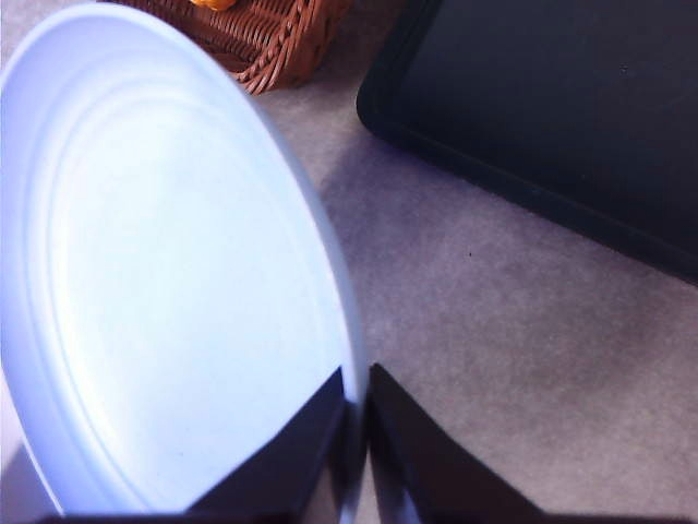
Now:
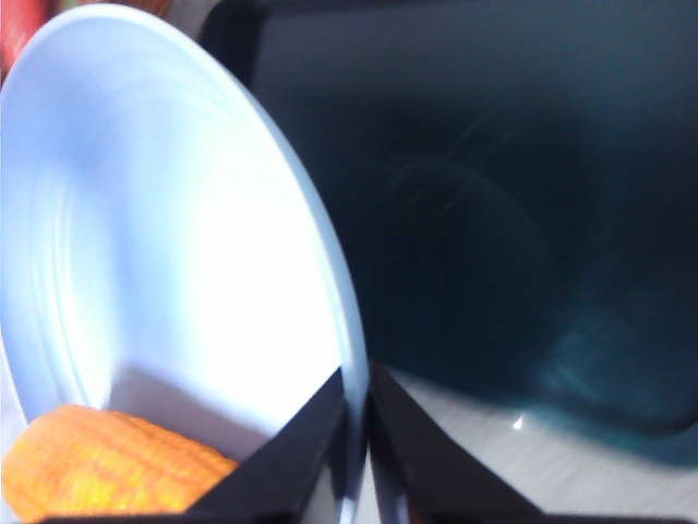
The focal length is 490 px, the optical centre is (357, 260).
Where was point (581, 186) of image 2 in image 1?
out of view
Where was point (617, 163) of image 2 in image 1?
out of view
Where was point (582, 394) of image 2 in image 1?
out of view
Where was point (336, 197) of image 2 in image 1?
[551, 74]
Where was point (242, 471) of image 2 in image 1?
on the gripper
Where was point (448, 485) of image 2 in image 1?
on the gripper
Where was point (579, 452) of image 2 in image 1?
out of view
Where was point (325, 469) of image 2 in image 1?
on the gripper
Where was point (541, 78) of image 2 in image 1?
out of view
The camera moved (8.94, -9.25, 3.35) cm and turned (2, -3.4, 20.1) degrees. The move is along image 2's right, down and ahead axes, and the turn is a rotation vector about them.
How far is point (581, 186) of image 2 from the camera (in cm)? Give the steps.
In image 1: out of view, so can't triangulate
Depth by eye ≈ 17.2 cm
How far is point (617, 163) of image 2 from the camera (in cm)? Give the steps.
In image 1: out of view, so can't triangulate
Depth by eye ≈ 16.6 cm
